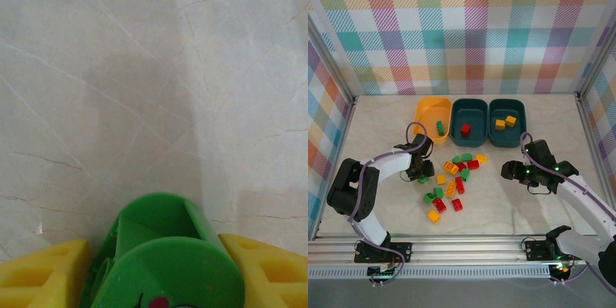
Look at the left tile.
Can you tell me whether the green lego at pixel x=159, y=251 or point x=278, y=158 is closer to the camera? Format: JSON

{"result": "green lego at pixel x=159, y=251"}

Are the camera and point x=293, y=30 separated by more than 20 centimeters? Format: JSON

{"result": false}

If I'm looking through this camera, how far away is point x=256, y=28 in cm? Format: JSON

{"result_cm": 8.2}

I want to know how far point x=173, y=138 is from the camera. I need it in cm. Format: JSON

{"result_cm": 8.7}

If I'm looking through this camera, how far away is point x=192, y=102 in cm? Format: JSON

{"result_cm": 8.5}

